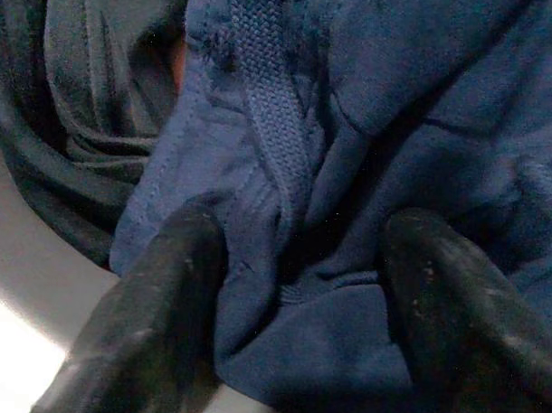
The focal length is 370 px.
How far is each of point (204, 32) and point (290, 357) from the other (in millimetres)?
84

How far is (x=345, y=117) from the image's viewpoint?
81 mm

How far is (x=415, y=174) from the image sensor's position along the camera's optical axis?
0.094 metres

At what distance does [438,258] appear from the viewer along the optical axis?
0.231ft

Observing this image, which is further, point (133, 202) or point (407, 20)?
point (133, 202)

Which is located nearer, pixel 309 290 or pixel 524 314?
pixel 524 314

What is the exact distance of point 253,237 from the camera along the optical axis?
0.289ft

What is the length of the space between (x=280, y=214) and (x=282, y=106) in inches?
1.09

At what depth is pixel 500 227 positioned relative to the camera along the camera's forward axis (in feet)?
0.292

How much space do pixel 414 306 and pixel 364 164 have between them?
3.7 cm

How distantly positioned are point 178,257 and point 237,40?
0.051m

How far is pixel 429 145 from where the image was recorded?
0.090 meters

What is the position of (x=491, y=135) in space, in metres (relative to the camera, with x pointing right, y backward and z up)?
(0.054, -0.090, 0.018)

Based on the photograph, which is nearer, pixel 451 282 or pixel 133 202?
pixel 451 282

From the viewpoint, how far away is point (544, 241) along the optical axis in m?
0.080

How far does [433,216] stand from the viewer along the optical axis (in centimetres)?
9.6

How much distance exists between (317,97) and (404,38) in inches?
0.87

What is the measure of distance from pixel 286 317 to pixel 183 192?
0.046 m

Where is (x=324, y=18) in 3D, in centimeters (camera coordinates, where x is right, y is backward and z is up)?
(1.0, -7.7, 4.0)

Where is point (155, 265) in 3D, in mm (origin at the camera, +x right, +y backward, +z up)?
(-21, -64, -10)

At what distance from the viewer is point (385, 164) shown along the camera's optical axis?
9.2cm
